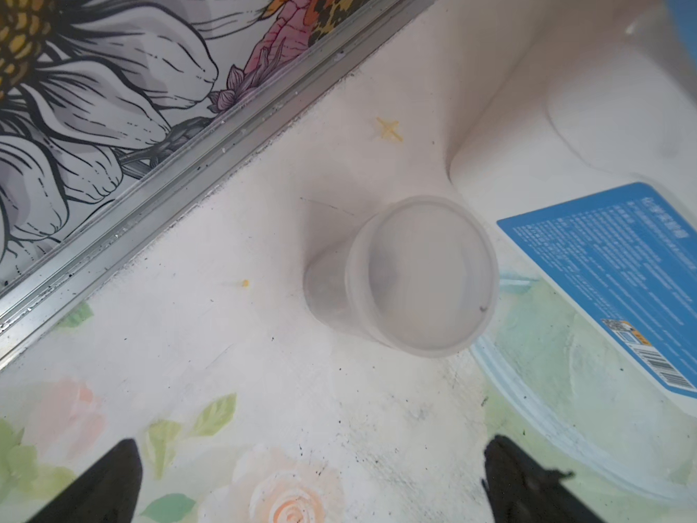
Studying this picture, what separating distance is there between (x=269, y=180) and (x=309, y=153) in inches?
1.32

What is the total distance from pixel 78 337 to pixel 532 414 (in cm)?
31.0

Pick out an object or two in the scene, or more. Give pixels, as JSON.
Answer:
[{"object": "standing jar", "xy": [419, 275]}]

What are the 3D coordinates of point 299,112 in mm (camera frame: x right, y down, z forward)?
(-36, -100, 249)

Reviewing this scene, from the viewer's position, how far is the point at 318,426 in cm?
22.8

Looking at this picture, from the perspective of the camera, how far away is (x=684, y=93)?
0.120 m

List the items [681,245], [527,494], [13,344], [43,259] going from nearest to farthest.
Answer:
[527,494]
[681,245]
[13,344]
[43,259]

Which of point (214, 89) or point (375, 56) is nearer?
point (214, 89)

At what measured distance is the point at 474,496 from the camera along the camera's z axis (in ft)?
0.828

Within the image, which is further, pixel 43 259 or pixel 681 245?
pixel 43 259

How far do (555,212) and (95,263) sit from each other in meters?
0.276

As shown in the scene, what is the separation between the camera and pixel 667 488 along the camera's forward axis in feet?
0.974

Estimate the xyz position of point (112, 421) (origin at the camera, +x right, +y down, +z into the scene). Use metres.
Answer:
(-0.140, 0.089, 0.196)

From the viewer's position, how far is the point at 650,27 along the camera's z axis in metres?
0.115

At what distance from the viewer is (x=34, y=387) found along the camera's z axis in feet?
0.612

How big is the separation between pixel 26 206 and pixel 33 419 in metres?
0.113

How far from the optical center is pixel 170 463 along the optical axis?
0.202 meters

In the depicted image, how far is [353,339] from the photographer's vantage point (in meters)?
0.239
